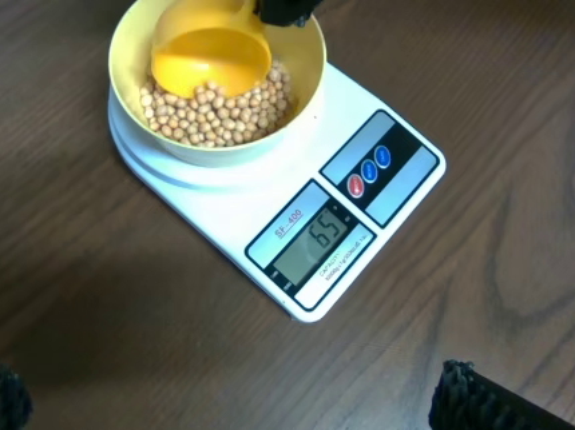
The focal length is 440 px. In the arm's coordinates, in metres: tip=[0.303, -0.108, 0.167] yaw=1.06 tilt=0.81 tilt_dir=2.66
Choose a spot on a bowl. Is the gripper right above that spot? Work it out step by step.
Bowl: at (127, 54)
Where the gripper would land: (236, 399)
Error right in the picture ≈ -0.064 m
Error up in the picture ≈ 0.185 m
Picture right, in the arm's axes = (cos(yaw), sin(yaw)) = (cos(1.06), sin(1.06)) = (0.489, 0.872)
Picture up, in the arm's axes = (-sin(yaw), cos(yaw)) = (-0.872, 0.489)
Move = error right × picture right + error up × picture up = -0.064 × (0.489, 0.872) + 0.185 × (-0.872, 0.489) = (-0.193, 0.035) m
New position = tip + move = (0.303, -0.108) + (-0.193, 0.035) = (0.110, -0.073) m
Length of the move = √((-0.193)² + 0.035²) = 0.196 m
Lined up (within 0.02 m)? 0.196 ≥ 0.02, so no
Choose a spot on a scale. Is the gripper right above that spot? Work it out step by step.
Scale: at (237, 200)
Where the gripper would land: (236, 399)
Error right in the picture ≈ 0.000 m
Error up in the picture ≈ 0.117 m
Picture right, in the arm's axes = (cos(yaw), sin(yaw)) = (cos(1.06), sin(1.06)) = (0.489, 0.872)
Picture up, in the arm's axes = (-sin(yaw), cos(yaw)) = (-0.872, 0.489)
Move = error right × picture right + error up × picture up = 0.000 × (0.489, 0.872) + 0.117 × (-0.872, 0.489) = (-0.102, 0.057) m
New position = tip + move = (0.303, -0.108) + (-0.102, 0.057) = (0.201, -0.051) m
Length of the move = √((-0.102)² + 0.057²) = 0.117 m
Lined up (within 0.02 m)? 0.117 ≥ 0.02, so no
